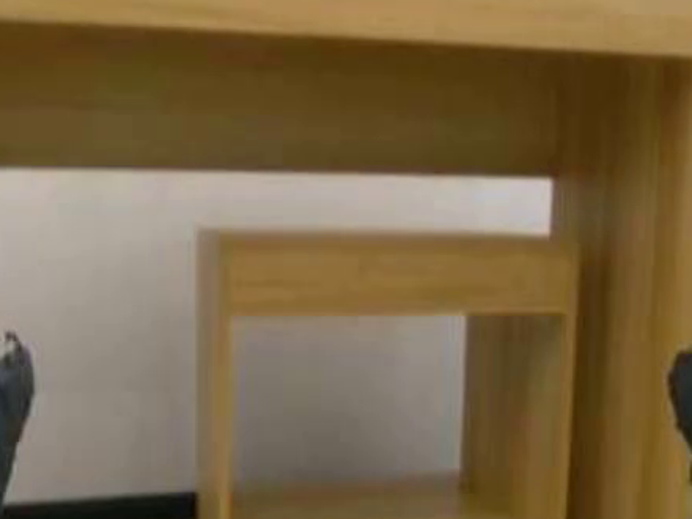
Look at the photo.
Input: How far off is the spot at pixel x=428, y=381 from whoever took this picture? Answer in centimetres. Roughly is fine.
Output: In camera coordinates, the spot at pixel x=428, y=381 has a depth of 171 centimetres.
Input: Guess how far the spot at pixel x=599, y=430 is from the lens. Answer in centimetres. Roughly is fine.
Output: The estimated depth of the spot at pixel x=599, y=430 from the camera is 130 centimetres.
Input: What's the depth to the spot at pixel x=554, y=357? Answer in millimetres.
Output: The camera sees the spot at pixel x=554, y=357 at a depth of 1273 millimetres.
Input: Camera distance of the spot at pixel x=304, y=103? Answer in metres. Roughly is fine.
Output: The spot at pixel x=304, y=103 sits 1.31 metres from the camera.
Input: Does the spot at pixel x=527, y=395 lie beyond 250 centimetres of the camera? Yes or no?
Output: No.
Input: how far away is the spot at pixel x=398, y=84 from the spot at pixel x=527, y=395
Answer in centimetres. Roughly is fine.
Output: The direct distance between the spot at pixel x=527, y=395 and the spot at pixel x=398, y=84 works out to 47 centimetres.
